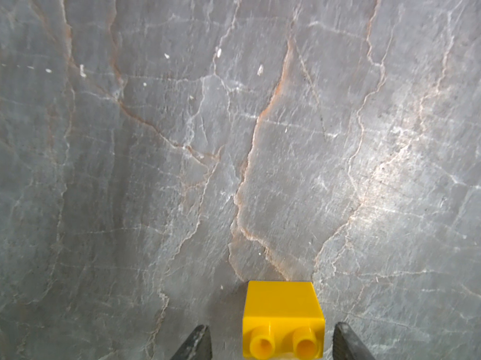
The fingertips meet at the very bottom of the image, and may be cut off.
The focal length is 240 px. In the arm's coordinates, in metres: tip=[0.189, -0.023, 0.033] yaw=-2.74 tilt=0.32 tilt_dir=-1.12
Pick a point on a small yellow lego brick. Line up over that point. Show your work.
Small yellow lego brick: pixel (281, 321)
Spot straight below the gripper: (270, 340)
Offset right in the picture ≈ 0.004 m
Offset up in the picture ≈ 0.011 m
Picture right, in the arm's axes = (cos(yaw), sin(yaw)) = (cos(-2.74), sin(-2.74)) = (-0.920, -0.391)
Picture up, in the arm's axes = (-sin(yaw), cos(yaw)) = (0.391, -0.920)
Move = offset right * picture right + offset up * picture up = 0.004 * (-0.920, -0.391) + 0.011 * (0.391, -0.920) = (0.001, -0.012) m
Target = tip + move = (0.189, -0.023) + (0.001, -0.012) = (0.190, -0.035) m
Length of the move = sqrt(0.001^2 + (-0.012)^2) = 0.012 m
Already lined up (within 0.02 m)? 0.012 < 0.02, so yes
